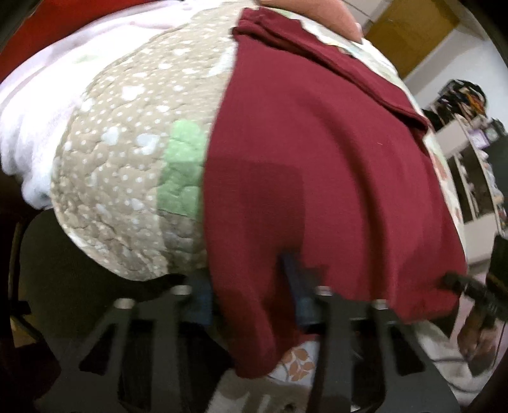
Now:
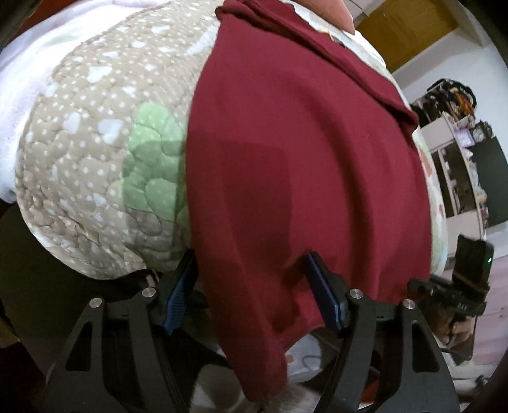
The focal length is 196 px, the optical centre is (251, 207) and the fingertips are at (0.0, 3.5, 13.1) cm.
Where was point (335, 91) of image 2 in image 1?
[348, 102]
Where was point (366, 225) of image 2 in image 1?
[380, 231]
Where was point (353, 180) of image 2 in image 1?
[367, 189]
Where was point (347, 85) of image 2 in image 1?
[357, 96]
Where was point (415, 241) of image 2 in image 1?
[433, 244]
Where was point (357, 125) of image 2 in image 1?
[370, 135]
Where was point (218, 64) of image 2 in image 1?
[239, 84]
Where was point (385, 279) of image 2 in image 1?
[406, 281]
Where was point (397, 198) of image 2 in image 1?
[413, 202]
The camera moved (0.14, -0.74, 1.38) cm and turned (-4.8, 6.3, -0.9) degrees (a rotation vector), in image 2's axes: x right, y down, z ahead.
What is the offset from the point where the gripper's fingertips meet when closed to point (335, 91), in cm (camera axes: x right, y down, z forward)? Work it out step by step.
Same point in image 1: (348, 102)
Lens distortion: too large to triangulate
Depth by eye ≈ 16.6 cm
Right of the camera ≈ 8.9 cm
Down from the camera ≈ -12.3 cm
Offset = (right, down, depth) − fingertips = (8.9, -12.3, 16.6) − (0.0, 3.5, 13.1) = (8.9, -15.8, 3.5) cm
Would the fingertips close on that exact spot? no
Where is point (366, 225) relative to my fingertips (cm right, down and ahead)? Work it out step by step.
Same point in image 1: (380, 231)
Lens distortion: too large to triangulate
Depth by eye ≈ 13.1 cm
Right of the camera ≈ 8.8 cm
Down from the camera ≈ 1.3 cm
Offset = (right, down, depth) − fingertips = (8.8, 1.3, 13.1) − (0.0, 3.5, 13.1) = (8.8, -2.2, 0.0) cm
Would the fingertips close on that exact spot? no
